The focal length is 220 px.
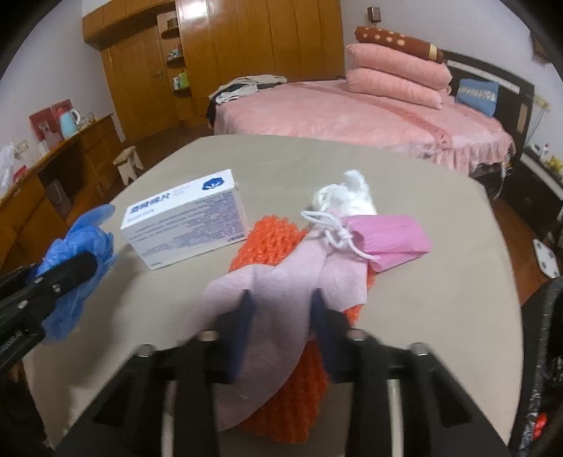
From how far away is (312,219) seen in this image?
0.138 metres

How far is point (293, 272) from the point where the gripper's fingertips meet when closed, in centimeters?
2.0

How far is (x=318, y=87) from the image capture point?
120.4cm

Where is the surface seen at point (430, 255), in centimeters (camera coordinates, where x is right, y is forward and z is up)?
(13.1, 15.7, -1.4)

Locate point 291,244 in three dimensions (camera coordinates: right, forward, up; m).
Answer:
(0.007, 0.155, -0.003)

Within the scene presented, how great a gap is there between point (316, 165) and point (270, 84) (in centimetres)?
156.0

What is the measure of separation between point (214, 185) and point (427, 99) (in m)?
1.329

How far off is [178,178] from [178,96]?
3040 mm

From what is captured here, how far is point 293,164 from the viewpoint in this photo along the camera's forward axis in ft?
0.931

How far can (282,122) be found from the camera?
57.1 centimetres

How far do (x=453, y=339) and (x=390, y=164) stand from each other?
0.813ft

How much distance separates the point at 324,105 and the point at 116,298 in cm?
89.9

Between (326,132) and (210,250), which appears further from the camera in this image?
(326,132)

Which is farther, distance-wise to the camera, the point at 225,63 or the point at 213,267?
the point at 225,63

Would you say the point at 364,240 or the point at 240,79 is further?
the point at 240,79

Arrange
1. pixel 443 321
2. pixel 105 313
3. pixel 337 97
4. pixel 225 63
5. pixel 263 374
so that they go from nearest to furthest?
pixel 263 374 → pixel 443 321 → pixel 105 313 → pixel 337 97 → pixel 225 63

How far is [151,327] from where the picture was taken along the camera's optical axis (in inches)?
5.33

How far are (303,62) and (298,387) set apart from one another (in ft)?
11.449

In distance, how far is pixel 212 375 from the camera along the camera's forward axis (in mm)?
62

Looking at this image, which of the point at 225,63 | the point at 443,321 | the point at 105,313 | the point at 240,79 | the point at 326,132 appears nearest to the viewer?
the point at 443,321

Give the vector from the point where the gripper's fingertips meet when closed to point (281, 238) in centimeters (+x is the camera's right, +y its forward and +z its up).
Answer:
(-0.1, 2.9, 3.7)

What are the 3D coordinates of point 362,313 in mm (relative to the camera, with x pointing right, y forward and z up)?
(54, 132, -50)

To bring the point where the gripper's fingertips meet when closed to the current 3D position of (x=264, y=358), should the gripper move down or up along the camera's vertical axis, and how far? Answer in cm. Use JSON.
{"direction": "down", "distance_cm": 2.5}

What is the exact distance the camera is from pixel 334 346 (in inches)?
2.90

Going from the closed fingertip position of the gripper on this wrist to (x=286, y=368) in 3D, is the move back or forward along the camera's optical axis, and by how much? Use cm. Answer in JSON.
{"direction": "back", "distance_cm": 3.3}

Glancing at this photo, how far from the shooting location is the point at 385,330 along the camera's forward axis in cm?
12.1

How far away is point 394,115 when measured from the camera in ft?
2.159
